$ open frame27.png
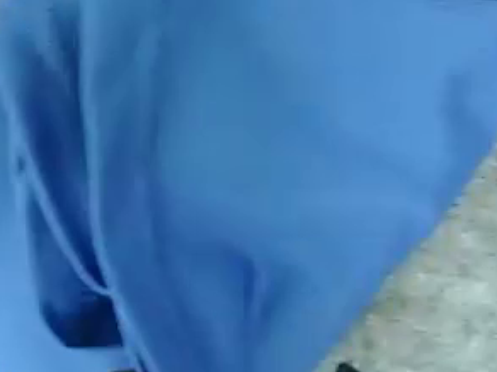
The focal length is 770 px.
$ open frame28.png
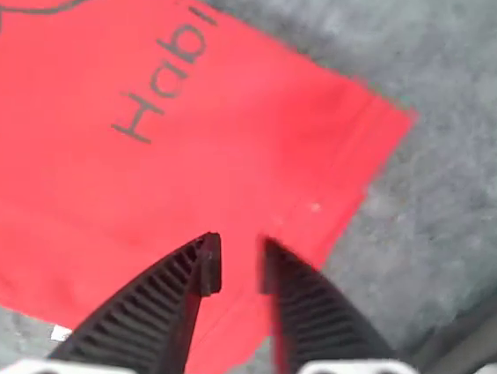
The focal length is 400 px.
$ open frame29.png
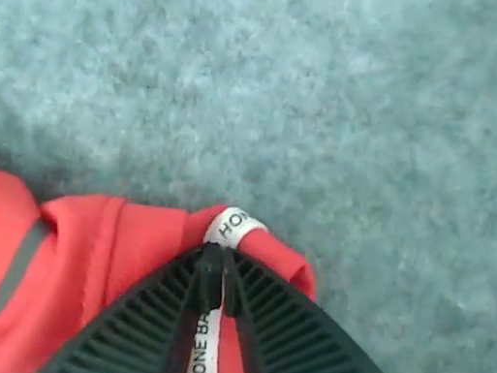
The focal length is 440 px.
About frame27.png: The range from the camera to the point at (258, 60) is 7.1 inches.
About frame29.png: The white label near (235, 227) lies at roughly 4.7 inches from the camera.
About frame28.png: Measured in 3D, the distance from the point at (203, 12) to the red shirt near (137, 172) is 2.7 inches.
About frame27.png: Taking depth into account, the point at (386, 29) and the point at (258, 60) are 1.2 inches apart.
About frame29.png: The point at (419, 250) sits 5.2 inches from the camera.
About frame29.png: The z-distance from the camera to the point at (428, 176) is 5.0 inches.
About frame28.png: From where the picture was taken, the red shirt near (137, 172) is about 6.6 inches away.
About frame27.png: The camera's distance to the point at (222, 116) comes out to 6.9 inches.
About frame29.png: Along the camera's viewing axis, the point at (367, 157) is 5.0 inches out.
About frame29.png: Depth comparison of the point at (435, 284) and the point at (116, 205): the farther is the point at (435, 284).
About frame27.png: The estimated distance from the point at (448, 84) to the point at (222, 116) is 2.1 inches.
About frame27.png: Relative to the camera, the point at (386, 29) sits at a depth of 7.3 inches.
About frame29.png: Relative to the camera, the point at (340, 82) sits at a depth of 4.8 inches.
